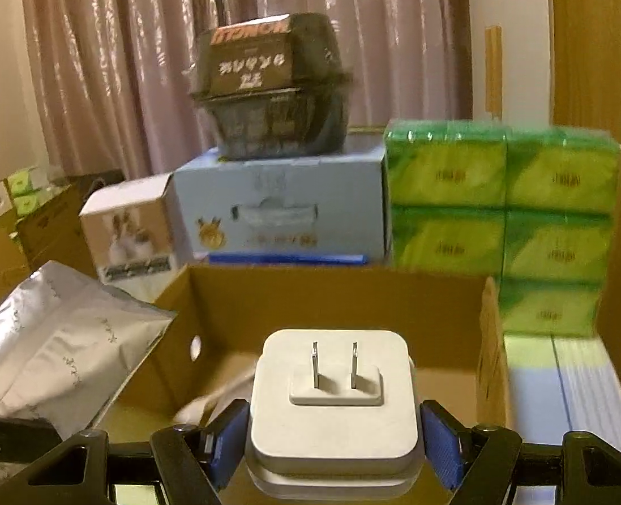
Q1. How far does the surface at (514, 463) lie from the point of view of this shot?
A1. approximately 2.8 inches

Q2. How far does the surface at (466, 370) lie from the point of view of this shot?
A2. approximately 17.3 inches

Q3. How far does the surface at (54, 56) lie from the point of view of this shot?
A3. approximately 60.8 inches

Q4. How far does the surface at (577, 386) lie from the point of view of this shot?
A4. approximately 15.5 inches

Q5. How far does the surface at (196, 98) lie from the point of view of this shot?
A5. approximately 19.2 inches

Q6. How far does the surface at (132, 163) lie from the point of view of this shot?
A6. approximately 63.6 inches

